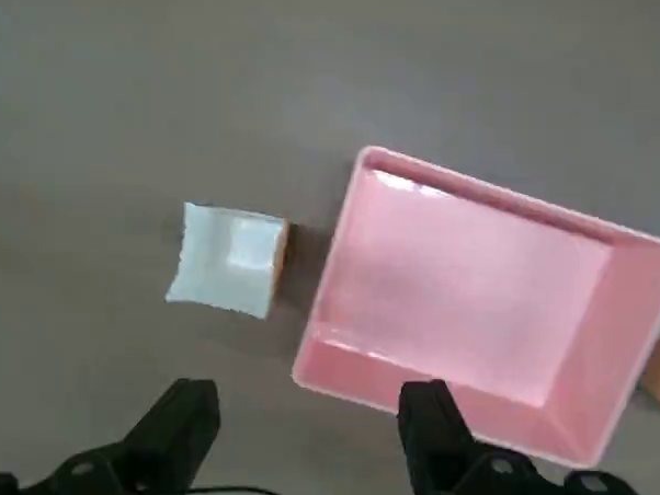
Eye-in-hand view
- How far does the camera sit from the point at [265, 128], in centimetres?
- 48 cm.
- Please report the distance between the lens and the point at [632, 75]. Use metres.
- 0.45 m.
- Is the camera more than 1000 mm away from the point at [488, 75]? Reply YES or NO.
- NO.
